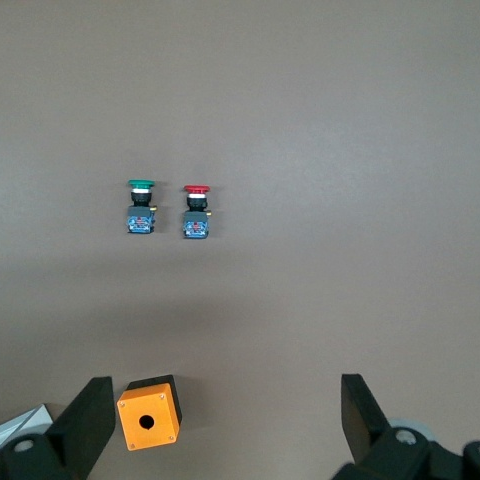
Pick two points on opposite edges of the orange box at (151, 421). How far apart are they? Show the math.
Actual size: about 9.7 cm
Edge pixels: (143, 380), (157, 445)
Size in the image = sqrt((157 - 143)^2 + (445 - 380)^2) = 66 px
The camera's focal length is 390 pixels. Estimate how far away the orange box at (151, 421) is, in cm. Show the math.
Depth = focal length * actual size / size in the image = 390 * 9.7 / 66 = 57.3 cm
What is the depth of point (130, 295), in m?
0.61
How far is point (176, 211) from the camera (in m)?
0.60
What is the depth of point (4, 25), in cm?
56.3
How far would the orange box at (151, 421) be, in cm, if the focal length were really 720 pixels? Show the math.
Depth = focal length * actual size / size in the image = 720 * 9.7 / 66 = 105.8 cm
